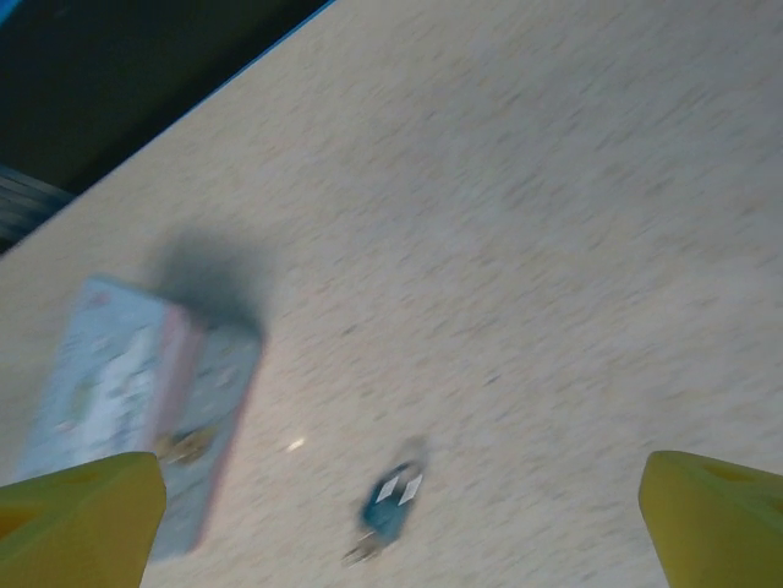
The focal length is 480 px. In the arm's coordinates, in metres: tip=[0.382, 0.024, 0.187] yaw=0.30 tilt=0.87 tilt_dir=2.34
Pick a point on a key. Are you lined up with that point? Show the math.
Key: at (387, 507)
Spot straight below the gripper: (566, 455)
Gap right in the image ≈ -0.103 m
Gap up in the image ≈ -0.030 m
Image right, in the arm's axes = (cos(yaw), sin(yaw)) = (cos(0.30), sin(0.30)) = (0.955, 0.296)
Image up, in the arm's axes = (-sin(yaw), cos(yaw)) = (-0.296, 0.955)
Move = gap right * image right + gap up * image up = -0.103 * (0.955, 0.296) + (-0.030) * (-0.296, 0.955) = (-0.089, -0.059) m
Goal = tip + move = (0.382, 0.024) + (-0.089, -0.059) = (0.293, -0.035) m
Distance to move = sqrt((-0.089)^2 + (-0.059)^2) = 0.107 m
Lined up (within 0.02 m)? 0.107 >= 0.02, so no
